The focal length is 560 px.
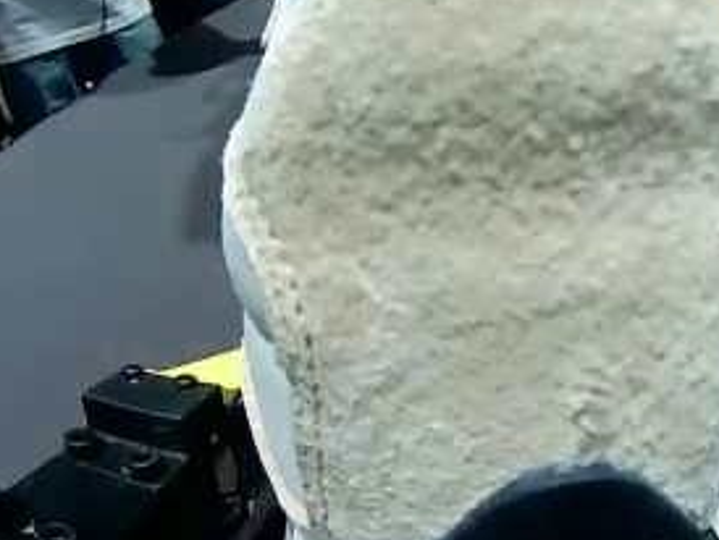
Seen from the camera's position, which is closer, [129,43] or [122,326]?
[122,326]

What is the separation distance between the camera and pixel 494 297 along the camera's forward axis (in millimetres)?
51

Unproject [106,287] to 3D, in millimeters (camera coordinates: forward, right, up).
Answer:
(216, -106, -12)

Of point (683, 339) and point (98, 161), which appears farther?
point (98, 161)

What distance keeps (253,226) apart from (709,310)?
49 mm

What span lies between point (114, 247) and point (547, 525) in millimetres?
233

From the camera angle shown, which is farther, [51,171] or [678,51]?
[51,171]

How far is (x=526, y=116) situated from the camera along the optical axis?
4.6cm

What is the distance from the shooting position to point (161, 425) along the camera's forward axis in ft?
0.26

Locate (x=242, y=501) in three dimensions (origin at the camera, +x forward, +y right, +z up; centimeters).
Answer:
(9.2, -2.3, -4.2)

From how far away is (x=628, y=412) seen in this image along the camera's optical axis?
1.98 inches

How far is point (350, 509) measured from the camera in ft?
0.20

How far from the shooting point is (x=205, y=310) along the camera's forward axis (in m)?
0.20

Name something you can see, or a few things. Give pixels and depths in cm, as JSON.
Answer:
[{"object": "shoe", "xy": [510, 176], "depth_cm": 4.9}]

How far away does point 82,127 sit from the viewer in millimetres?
389

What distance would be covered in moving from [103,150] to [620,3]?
36.4 cm

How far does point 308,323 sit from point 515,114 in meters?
0.03

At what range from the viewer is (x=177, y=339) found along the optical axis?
0.19 m
